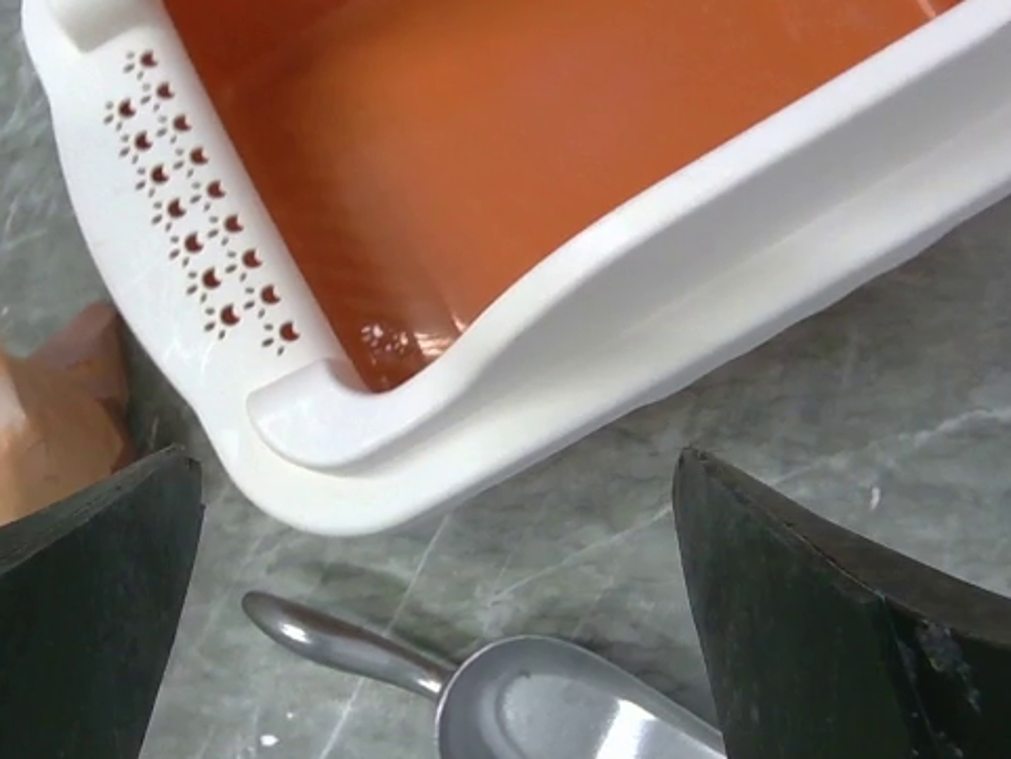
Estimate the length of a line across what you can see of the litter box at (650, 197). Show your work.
True span ≈ 32.3 cm
Edges: (72, 197), (997, 197)
Apparent span = 997 - 72 = 925 px
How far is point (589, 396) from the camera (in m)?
0.264
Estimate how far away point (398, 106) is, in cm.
41.1
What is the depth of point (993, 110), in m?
0.251
